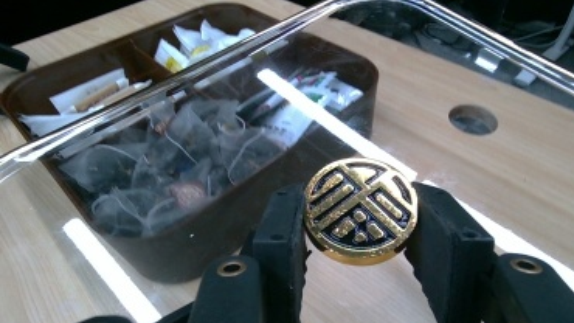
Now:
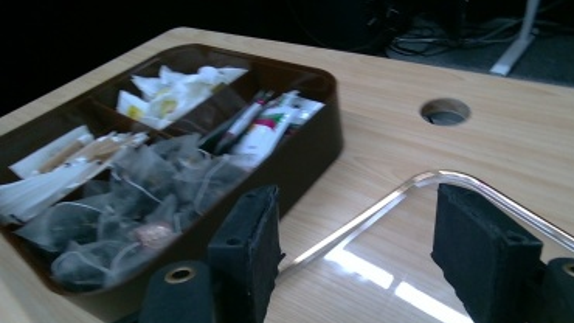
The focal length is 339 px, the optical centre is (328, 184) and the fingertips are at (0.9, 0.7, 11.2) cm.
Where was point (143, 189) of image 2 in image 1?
[182, 147]
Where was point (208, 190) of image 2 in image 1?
[241, 159]
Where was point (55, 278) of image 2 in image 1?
[95, 218]
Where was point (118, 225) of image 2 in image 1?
[154, 178]
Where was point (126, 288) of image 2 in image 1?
[160, 240]
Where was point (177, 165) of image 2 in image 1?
[214, 128]
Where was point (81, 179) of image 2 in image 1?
[120, 125]
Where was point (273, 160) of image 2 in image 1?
[308, 142]
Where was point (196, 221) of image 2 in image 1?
[229, 190]
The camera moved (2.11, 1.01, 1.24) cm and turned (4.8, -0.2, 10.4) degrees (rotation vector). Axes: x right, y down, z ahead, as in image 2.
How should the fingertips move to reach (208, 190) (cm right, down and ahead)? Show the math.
Match in image 1: (241, 159)
Lens distortion: small
Corrected for the turn = (241, 159) rotated by (-4.8, 0.2, -10.4) degrees = (242, 203)
Disparity in x = 242 - 208 = 34 px
Pixels from centre = 242 - 328 = -86 px
Depth = (focal length * move right - pixels from centre * move ahead) / disparity = (339 * 2.11 - (-86) * 1.24) / 34 = (715.29 - (-106.64)) / 34 = 821.93 / 34 = 24.2 cm
Right of the camera = (x - centre x) * depth / focal length = (208 - 328) * 24.2 / 339 = -8.6 cm
Down from the camera = (y - centre y) * depth / focal length = (190 - 184) * 24.2 / 339 = 0.4 cm
Offset = (right, down, depth) - fingertips = (-8.6, 0.4, 24.2) - (0.9, 0.7, 11.2) = (-9.5, -0.3, 13.0) cm
Would closing now pinch that exact spot? no
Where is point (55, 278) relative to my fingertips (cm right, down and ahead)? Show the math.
Match in image 1: (95, 218)
Lens distortion: small
Corrected for the turn = (95, 218) rotated by (-4.8, 0.2, -10.4) degrees = (105, 289)
Disparity in x = 105 - 55 = 50 px
Pixels from centre = 105 - 328 = -223 px
Depth = (focal length * move right - pixels from centre * move ahead) / disparity = (339 * 2.11 - (-223) * 1.24) / 50 = (715.29 - (-276.52)) / 50 = 991.81 / 50 = 19.8 cm
Right of the camera ≈ -16.2 cm
Down from the camera ≈ 5.6 cm
Offset = (right, down, depth) - fingertips = (-16.2, 5.6, 19.8) - (0.9, 0.7, 11.2) = (-17.1, 4.9, 8.6) cm
Would closing now pinch that exact spot? no
